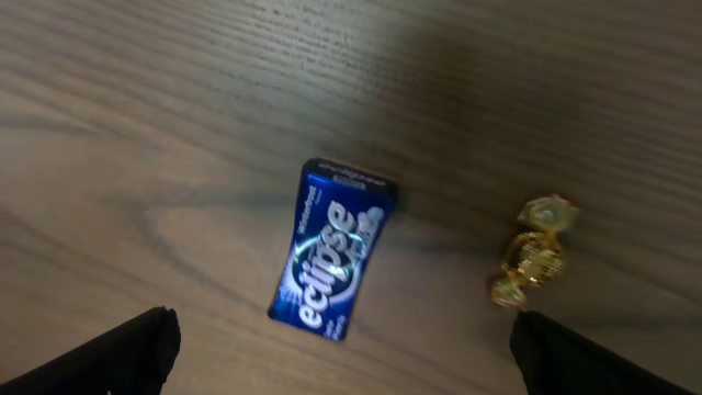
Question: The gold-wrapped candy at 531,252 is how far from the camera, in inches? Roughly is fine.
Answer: Approximately 6 in.

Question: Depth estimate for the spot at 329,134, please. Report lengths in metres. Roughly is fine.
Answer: Approximately 0.16 m.

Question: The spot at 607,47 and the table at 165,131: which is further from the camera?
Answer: The table at 165,131.

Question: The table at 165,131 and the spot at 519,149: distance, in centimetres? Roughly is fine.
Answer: Approximately 16 cm.

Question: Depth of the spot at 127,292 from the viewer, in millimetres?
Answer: Approximately 200 mm.

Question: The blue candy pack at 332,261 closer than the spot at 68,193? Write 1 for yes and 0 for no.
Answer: 1

